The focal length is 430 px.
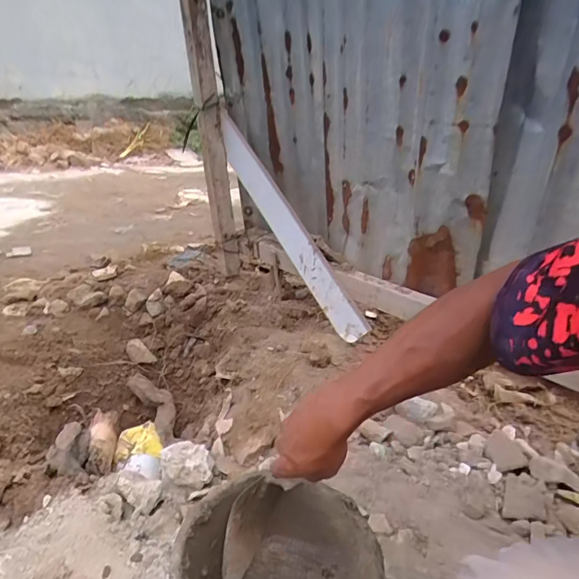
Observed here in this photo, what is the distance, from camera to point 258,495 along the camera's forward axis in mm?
546

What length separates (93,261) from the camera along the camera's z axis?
202.3 centimetres

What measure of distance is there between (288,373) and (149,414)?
0.419 metres

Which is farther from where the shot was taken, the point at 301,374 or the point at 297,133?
the point at 297,133

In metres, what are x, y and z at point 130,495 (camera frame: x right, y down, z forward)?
(-0.281, 0.365, 0.755)

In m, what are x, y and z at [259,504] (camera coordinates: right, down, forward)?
(-0.039, 0.278, 0.552)

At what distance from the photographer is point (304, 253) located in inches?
46.42

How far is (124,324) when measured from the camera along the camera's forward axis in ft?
4.396

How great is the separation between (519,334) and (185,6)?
1.198m

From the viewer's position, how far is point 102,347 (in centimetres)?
125.4

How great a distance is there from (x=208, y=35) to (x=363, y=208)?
2.184 feet

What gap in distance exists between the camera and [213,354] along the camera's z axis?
4.153 feet

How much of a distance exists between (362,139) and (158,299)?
828mm

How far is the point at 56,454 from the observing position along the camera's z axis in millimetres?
836

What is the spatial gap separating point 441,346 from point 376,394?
0.078 meters

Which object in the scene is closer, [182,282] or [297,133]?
[297,133]

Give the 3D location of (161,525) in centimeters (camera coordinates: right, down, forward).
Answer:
(-21.3, 39.4, 71.2)

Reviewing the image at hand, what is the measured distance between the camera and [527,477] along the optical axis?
0.750 m

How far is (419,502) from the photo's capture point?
733 millimetres

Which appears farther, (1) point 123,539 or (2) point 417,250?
(2) point 417,250

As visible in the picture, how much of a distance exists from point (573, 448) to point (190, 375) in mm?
951

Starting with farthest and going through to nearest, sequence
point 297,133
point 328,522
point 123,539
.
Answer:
point 297,133 > point 123,539 > point 328,522

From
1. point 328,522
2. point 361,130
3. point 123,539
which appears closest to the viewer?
point 328,522
